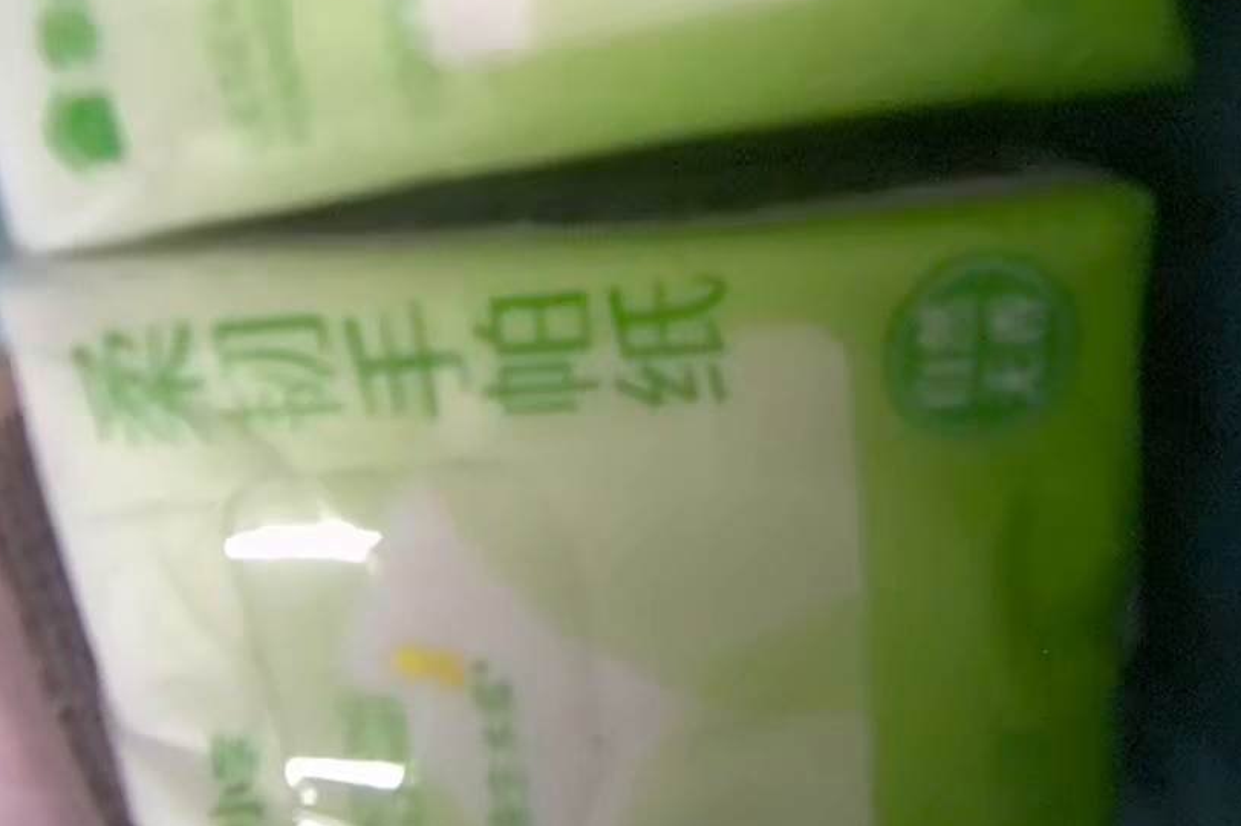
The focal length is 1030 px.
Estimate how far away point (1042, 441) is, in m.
0.062
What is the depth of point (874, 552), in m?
0.064
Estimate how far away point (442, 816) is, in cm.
7.0
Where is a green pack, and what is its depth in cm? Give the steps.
Location: (602, 563)
Edges: (88, 625), (1134, 515)
Size in the image = √((1134 − 88)² + (625 − 515)²) = 1052 px
Real size ≈ 6.6 cm
Depth = focal length × real size / size in the image = 1030 × 6.6 / 1052 = 6.5 cm
